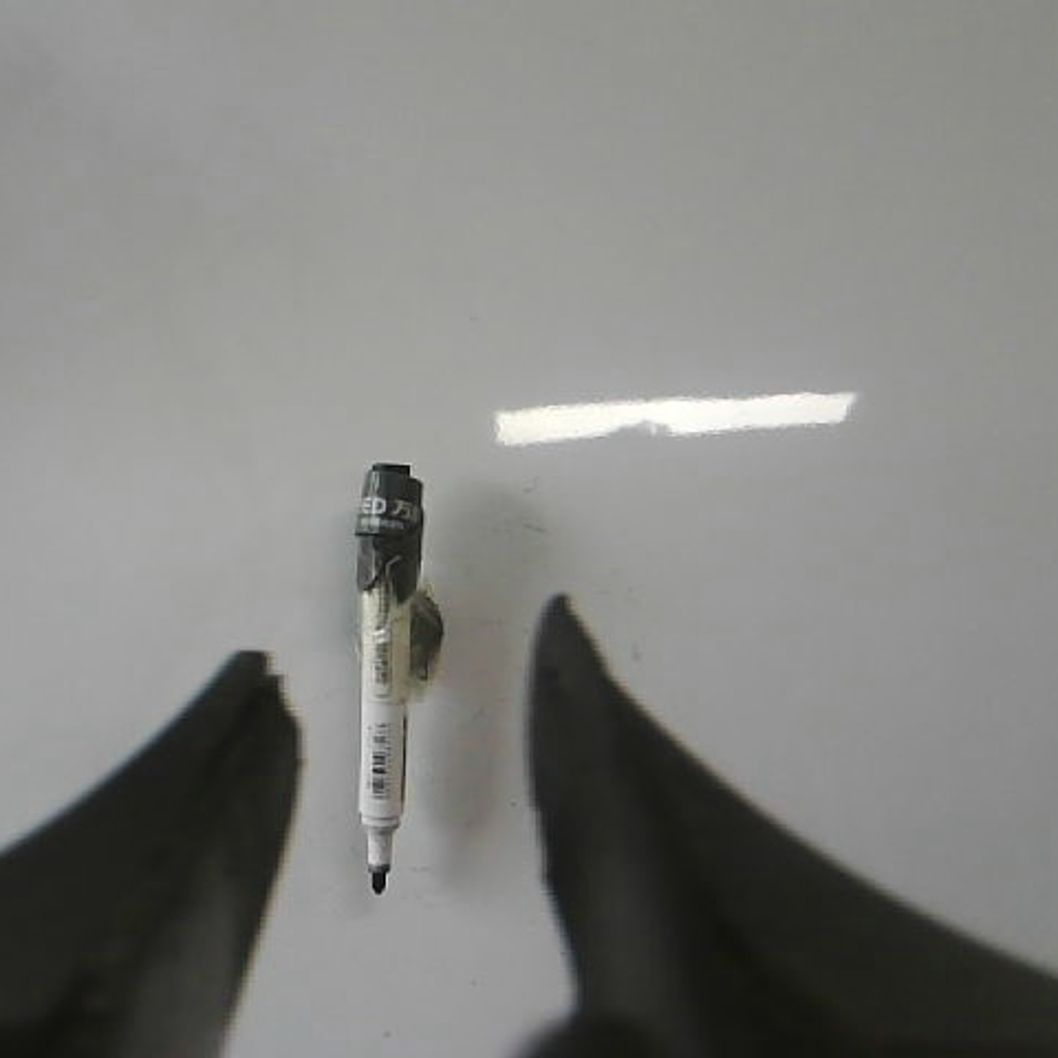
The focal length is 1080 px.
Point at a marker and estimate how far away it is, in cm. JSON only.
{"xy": [382, 673], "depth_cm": 33.8}
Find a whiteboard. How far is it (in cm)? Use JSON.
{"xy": [770, 199], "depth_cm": 36.8}
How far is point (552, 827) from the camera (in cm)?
10.8
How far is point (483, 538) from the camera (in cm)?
36.8
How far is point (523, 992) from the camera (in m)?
0.365
